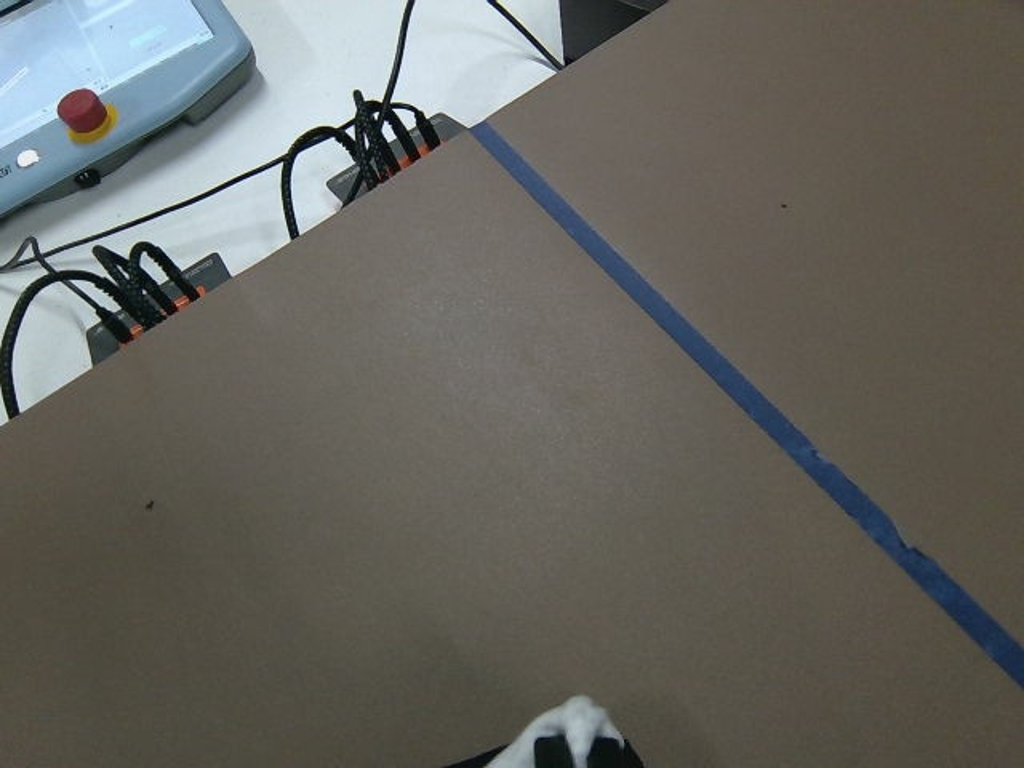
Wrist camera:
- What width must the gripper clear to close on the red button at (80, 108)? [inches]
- 1.2 in.
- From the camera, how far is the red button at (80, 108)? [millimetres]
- 510 mm.
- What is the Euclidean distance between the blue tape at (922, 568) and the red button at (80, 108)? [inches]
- 22.4 in.
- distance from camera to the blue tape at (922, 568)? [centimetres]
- 25.1 cm.
